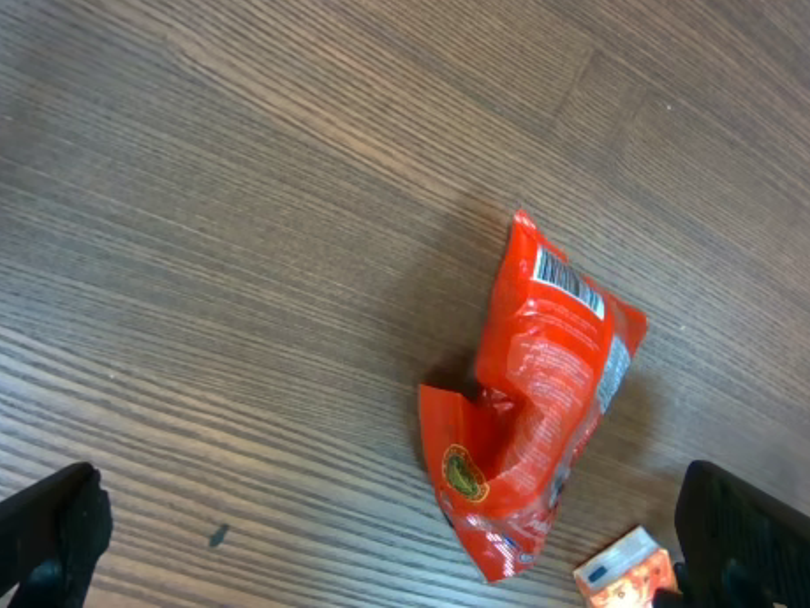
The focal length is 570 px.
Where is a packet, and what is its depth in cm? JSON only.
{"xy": [504, 437], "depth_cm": 25.3}
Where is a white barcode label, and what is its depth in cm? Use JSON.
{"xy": [555, 274], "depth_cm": 25.1}
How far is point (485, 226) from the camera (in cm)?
27.1
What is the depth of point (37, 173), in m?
0.214
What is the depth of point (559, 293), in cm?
24.7
